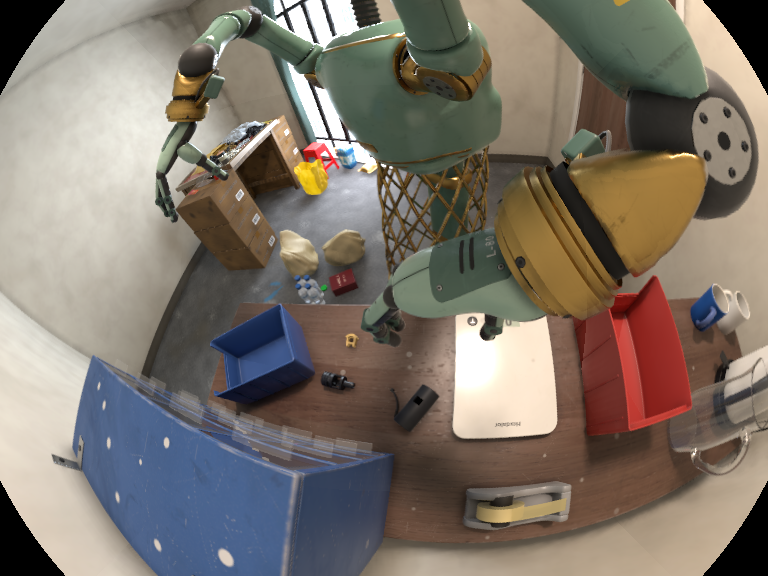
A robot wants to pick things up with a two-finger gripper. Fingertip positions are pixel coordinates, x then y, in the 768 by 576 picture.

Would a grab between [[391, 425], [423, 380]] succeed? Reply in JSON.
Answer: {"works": true}

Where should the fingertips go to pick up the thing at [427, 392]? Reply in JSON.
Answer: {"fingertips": [[391, 417], [443, 397]]}

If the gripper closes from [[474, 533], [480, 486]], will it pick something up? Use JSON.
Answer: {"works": false, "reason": "off_balance"}

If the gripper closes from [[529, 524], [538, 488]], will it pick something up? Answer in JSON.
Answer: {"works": true}

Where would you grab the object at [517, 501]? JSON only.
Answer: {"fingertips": [[515, 531], [521, 484]]}

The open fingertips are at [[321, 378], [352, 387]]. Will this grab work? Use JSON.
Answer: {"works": false, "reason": "blocked"}

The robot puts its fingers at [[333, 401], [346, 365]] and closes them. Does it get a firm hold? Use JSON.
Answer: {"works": true}

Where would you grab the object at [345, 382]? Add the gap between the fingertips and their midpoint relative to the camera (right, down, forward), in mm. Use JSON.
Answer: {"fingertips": [[337, 396], [343, 371]], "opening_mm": 46, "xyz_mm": [-76, 165, 423]}

